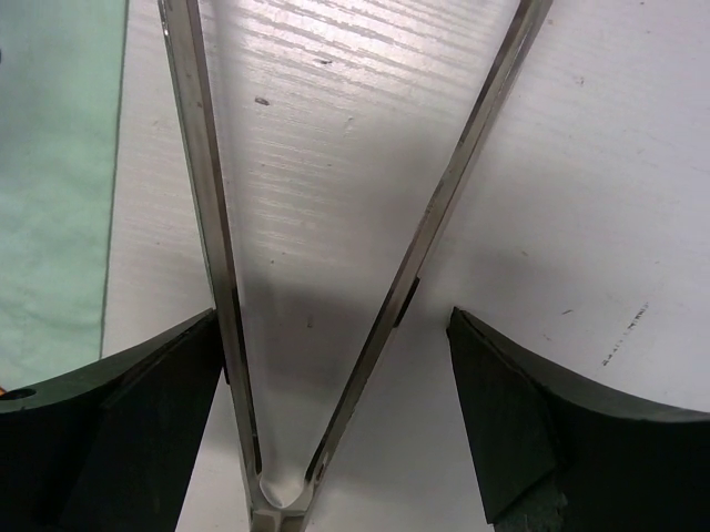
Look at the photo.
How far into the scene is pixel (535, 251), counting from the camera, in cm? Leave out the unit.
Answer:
14.1
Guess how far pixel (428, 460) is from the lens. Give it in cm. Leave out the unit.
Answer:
17.1
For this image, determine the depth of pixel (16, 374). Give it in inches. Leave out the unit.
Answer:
6.5
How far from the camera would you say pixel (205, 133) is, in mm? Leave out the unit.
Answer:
131
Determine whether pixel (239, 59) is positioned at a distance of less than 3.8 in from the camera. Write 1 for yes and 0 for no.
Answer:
0
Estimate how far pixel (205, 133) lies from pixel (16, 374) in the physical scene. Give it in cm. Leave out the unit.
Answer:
12.2
